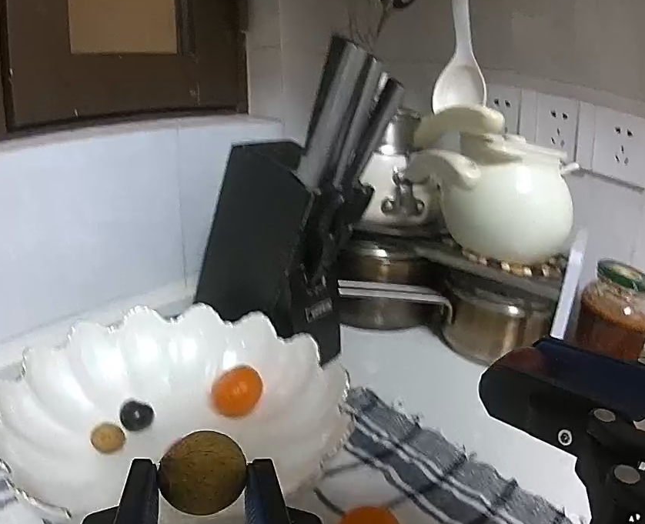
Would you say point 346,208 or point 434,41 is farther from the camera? Point 434,41
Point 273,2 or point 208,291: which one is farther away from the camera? Point 273,2
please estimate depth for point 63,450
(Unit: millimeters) About 319 mm
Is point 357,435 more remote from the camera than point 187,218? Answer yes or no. No
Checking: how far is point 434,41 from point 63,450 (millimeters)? About 618 mm
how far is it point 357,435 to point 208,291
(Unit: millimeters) About 232 mm
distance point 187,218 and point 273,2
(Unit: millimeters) About 344 mm
